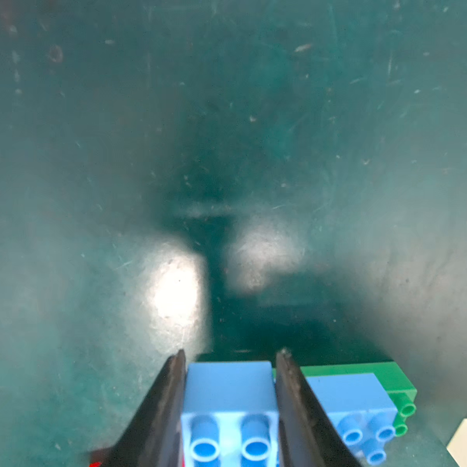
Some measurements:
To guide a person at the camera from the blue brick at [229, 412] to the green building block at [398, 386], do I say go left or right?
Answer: right
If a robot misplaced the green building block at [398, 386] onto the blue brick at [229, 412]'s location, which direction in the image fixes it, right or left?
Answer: right
